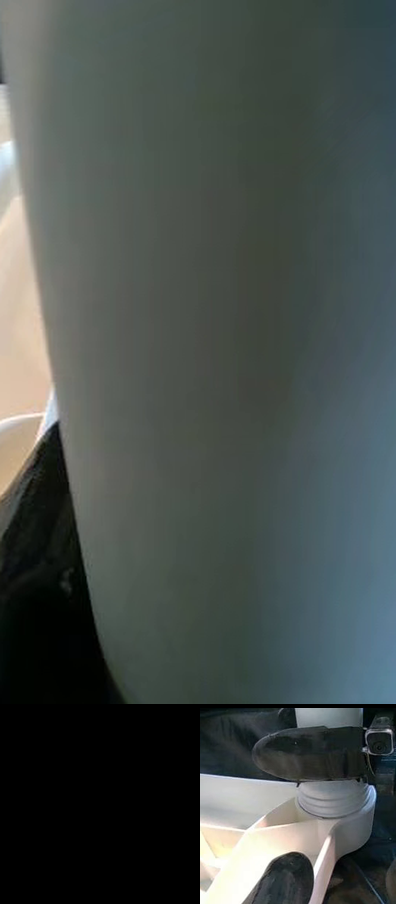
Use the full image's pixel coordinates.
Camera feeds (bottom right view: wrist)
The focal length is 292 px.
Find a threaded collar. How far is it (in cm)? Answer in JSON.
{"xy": [334, 805], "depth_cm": 18.1}
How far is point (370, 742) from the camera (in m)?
0.125
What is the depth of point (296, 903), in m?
0.074
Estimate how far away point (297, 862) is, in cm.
8.7
